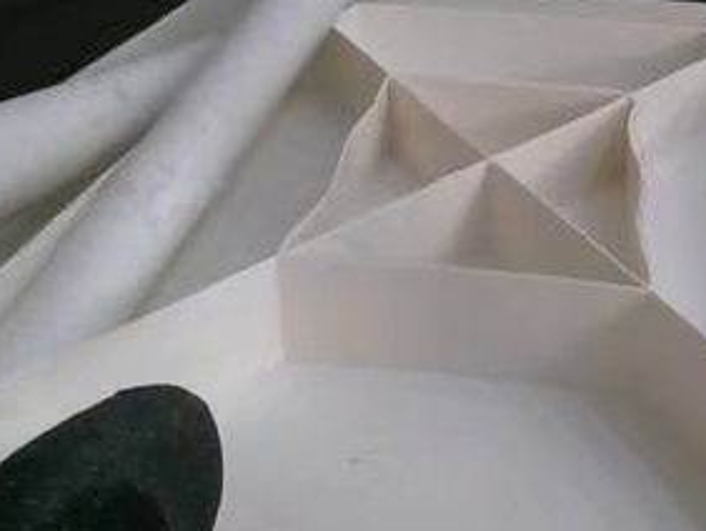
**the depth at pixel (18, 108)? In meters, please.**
Roughly 0.370 m.

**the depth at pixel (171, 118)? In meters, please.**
Roughly 0.379 m.

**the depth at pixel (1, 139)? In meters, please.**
Roughly 0.352 m.

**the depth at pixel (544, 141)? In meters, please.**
Roughly 0.337 m.

